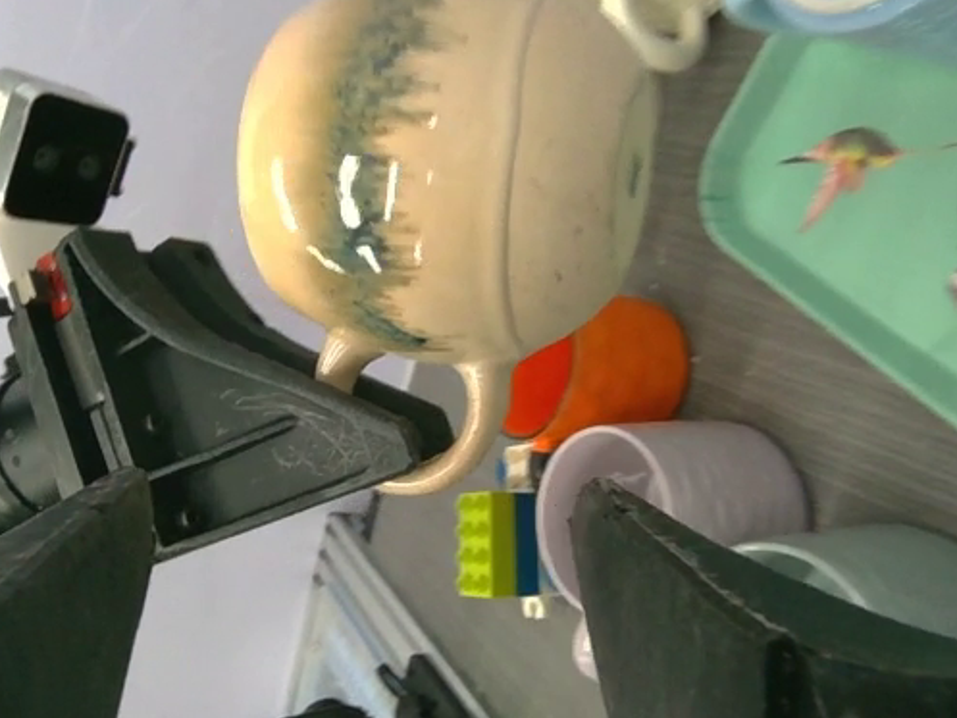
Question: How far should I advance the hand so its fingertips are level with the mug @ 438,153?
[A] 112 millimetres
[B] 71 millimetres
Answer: B

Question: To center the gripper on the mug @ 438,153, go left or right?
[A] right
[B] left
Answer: A

